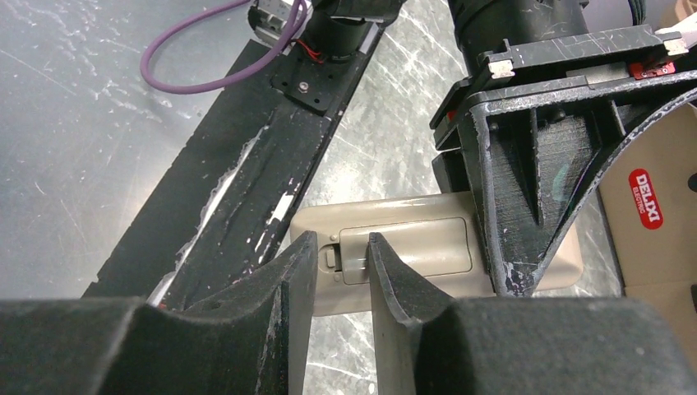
Input: Estimate depth: pixel (x=178, y=170).
a) 6 inches
b) 9 inches
c) 13 inches
Output: c
Input: Tell me if pixel (x=89, y=67) is nearer to the camera than 6 inches.
a) Yes
b) No
Output: b
Input: In terms of distance from the camera, by what margin does pixel (x=47, y=38) exceed pixel (x=30, y=199)?
a) 4 inches
b) 3 inches
c) 1 inch
d) 2 inches
Output: d
